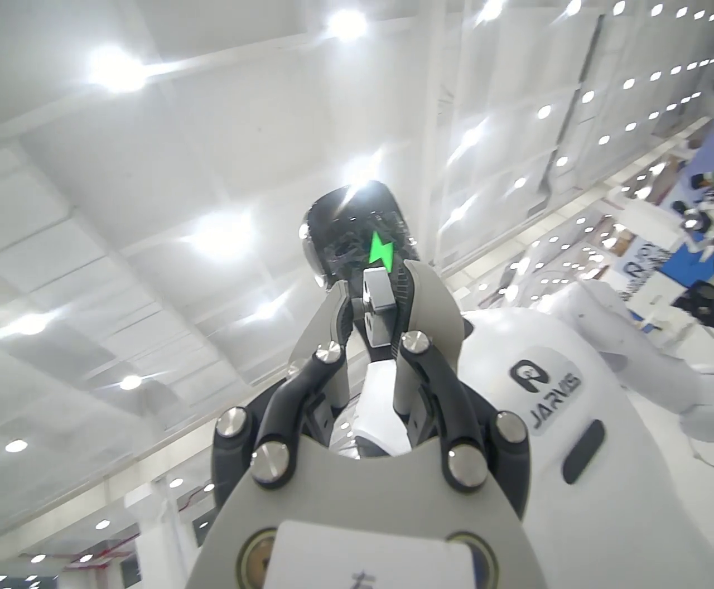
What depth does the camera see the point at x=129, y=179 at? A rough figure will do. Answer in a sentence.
The range from the camera to the point at x=129, y=179 is 3.0 m.
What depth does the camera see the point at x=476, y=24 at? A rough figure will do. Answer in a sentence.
The range from the camera to the point at x=476, y=24 is 3.3 m.
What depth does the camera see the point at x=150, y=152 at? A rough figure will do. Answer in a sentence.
The range from the camera to the point at x=150, y=152 is 2.9 m.
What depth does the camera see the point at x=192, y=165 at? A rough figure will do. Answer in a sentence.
The range from the camera to the point at x=192, y=165 is 3.2 m.
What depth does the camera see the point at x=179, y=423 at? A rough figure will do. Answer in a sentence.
The range from the camera to the point at x=179, y=423 is 4.8 m.
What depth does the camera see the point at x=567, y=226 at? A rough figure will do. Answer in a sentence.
The range from the camera to the point at x=567, y=226 is 5.5 m.
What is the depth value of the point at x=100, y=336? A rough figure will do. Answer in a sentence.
The point at x=100, y=336 lies at roughly 3.7 m from the camera.
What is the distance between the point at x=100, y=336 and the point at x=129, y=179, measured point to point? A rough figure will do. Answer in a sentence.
The estimated distance from the point at x=129, y=179 to the point at x=100, y=336 is 2.4 m.
